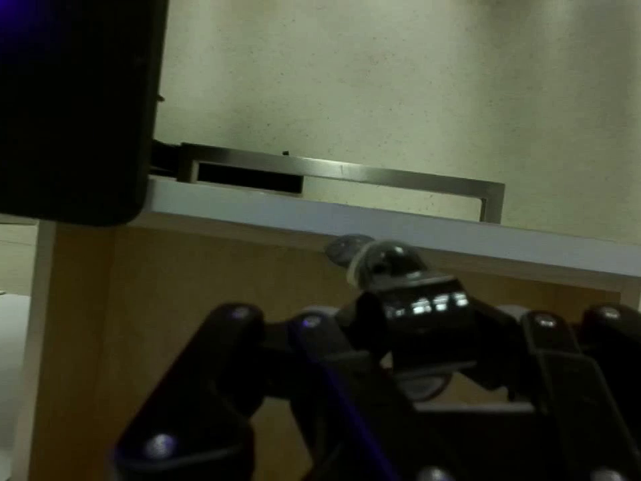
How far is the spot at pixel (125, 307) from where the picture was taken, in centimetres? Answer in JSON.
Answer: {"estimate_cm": 40.3}
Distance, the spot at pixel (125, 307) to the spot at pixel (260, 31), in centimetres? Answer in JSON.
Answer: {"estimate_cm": 91.4}
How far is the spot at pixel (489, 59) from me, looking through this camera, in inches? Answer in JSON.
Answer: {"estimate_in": 44.1}
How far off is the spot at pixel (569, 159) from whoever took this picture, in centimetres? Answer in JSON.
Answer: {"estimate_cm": 112.4}
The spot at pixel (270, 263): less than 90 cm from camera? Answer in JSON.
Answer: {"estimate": true}
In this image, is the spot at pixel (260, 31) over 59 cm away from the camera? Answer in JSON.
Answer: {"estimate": true}
